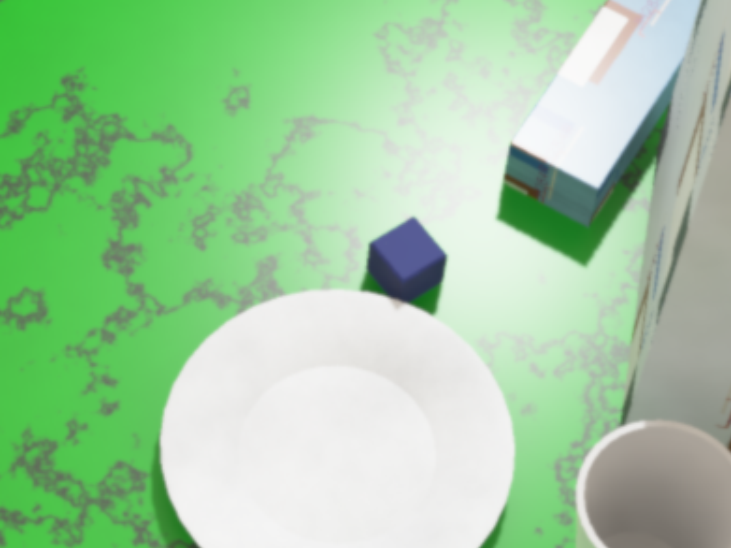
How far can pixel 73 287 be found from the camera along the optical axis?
1.28m

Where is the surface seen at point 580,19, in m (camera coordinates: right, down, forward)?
(0.113, -0.134, 1.380)

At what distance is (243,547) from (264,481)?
3.9 centimetres

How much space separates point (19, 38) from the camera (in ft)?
4.43

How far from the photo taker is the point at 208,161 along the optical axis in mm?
1321

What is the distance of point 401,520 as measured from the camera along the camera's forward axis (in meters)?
1.22

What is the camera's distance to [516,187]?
1322 mm

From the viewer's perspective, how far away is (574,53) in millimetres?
1323

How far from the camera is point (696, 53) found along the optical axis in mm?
1196

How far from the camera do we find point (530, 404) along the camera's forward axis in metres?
1.26

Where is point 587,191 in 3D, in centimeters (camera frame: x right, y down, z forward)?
(10.9, -4.0, 129.0)

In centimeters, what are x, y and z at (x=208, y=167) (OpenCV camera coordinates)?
(-7.8, -5.3, 131.9)

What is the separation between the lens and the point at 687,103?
3.931 ft
